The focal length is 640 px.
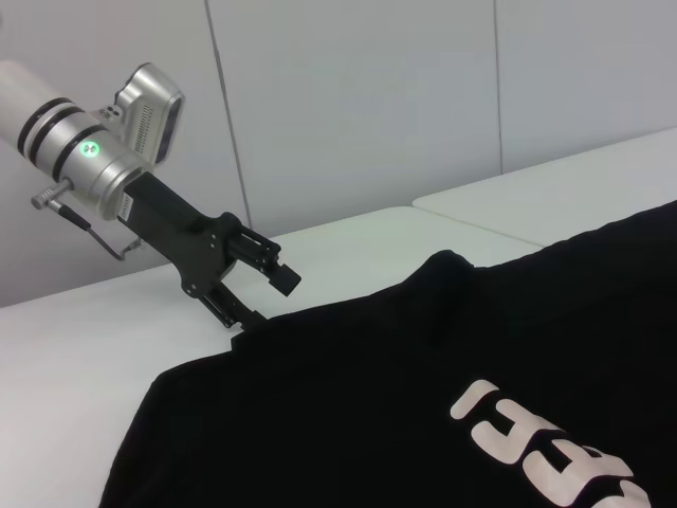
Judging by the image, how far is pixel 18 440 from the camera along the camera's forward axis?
0.439 m

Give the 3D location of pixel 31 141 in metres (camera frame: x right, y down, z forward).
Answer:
(-0.238, -0.086, 0.490)

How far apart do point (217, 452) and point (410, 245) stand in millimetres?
388

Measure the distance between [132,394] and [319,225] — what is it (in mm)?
407

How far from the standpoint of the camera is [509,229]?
0.715 metres

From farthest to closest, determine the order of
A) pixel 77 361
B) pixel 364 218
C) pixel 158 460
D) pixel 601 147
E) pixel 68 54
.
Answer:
pixel 601 147
pixel 364 218
pixel 68 54
pixel 77 361
pixel 158 460

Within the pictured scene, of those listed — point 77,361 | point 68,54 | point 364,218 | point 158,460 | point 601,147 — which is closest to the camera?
point 158,460

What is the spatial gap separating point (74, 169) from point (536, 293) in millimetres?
381

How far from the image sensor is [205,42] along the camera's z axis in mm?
776

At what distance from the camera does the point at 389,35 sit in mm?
868

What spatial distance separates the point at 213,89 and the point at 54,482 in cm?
53.2

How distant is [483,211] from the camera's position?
0.797 meters

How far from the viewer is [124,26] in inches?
28.99

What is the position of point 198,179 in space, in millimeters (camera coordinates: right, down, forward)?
(-187, -97, 819)

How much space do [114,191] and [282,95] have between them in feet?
1.253

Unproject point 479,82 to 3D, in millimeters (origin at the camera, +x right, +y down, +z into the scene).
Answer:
(197, -254, 944)

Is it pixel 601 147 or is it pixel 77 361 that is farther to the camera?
pixel 601 147

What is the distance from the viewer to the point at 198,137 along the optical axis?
31.70 inches

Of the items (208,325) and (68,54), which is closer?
(208,325)

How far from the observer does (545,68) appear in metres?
0.981

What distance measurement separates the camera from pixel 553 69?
3.239 ft

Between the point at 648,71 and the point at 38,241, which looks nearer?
the point at 38,241

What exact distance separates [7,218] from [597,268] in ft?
2.091
